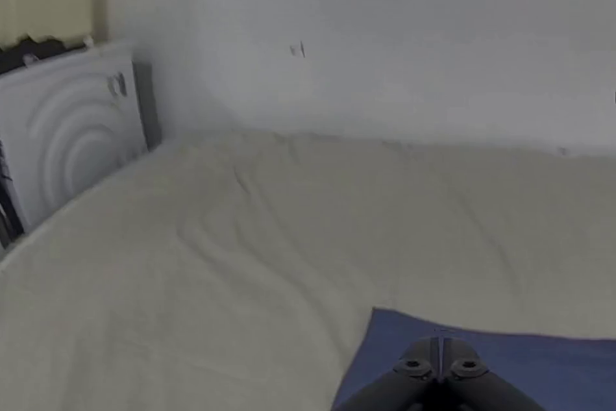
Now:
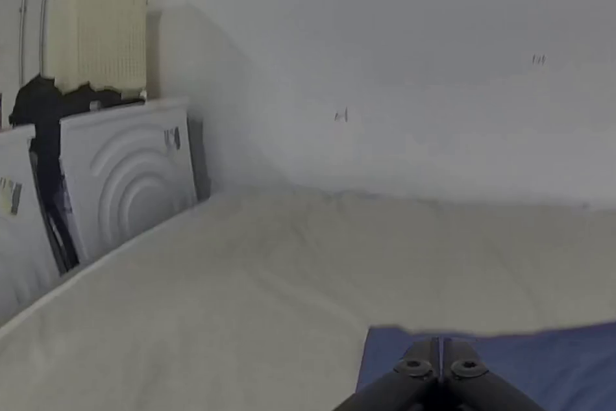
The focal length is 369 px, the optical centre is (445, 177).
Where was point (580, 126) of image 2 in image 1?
[562, 65]
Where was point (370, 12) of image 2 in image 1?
out of view
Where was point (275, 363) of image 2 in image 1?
[204, 350]
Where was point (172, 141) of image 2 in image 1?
[117, 88]
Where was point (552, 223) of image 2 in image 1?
[529, 172]
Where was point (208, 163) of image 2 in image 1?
[159, 109]
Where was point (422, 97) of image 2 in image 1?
[386, 28]
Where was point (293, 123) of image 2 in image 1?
[245, 60]
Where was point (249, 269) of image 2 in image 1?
[185, 231]
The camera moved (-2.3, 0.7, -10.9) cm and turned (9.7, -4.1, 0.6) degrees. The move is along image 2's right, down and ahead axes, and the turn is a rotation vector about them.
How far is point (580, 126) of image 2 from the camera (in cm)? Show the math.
In image 1: (562, 65)
Lens distortion: too large to triangulate
Estimated depth ≈ 113.1 cm
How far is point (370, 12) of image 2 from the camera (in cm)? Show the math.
In image 1: out of view, so can't triangulate
Estimated depth ≈ 111.0 cm
